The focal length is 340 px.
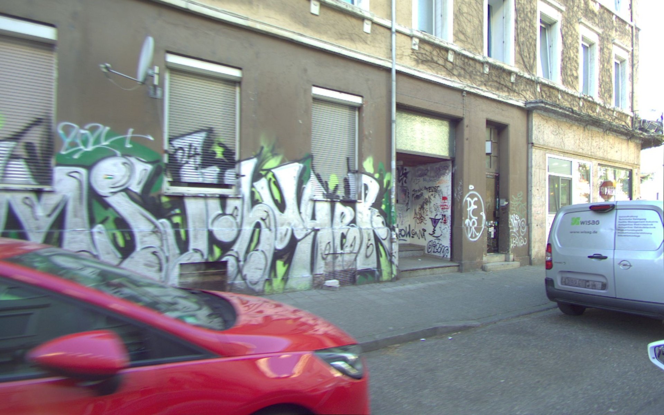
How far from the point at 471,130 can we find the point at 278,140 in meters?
5.31

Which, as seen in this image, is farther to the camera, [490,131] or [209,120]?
[490,131]

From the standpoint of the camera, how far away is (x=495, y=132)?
9803 mm

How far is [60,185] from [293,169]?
131 inches

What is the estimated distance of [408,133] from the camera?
7.95 m

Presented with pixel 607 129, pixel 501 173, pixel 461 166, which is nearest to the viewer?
pixel 461 166

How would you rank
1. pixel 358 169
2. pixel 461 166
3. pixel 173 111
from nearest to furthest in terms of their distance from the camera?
pixel 173 111 < pixel 358 169 < pixel 461 166

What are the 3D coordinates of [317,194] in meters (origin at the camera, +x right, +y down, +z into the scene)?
(-0.32, -0.28, 6.64)

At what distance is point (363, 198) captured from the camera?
23.0ft

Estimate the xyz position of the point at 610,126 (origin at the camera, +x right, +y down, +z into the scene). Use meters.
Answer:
(9.63, -2.81, 11.88)

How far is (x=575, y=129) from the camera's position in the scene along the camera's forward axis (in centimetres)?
1131

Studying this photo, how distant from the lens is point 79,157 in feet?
15.0

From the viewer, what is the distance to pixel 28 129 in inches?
175

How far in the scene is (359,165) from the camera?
6996 millimetres

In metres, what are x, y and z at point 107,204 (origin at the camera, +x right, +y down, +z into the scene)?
(-3.19, -0.08, 4.78)

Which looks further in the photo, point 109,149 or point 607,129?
point 607,129

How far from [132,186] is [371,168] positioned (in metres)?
4.31

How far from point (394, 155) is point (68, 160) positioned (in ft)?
21.0

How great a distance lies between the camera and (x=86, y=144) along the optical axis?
15.1 feet

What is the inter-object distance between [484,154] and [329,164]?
6473 millimetres

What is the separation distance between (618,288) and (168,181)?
6.77 metres

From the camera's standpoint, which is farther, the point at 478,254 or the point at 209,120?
the point at 478,254

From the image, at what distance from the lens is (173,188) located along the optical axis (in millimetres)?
5384
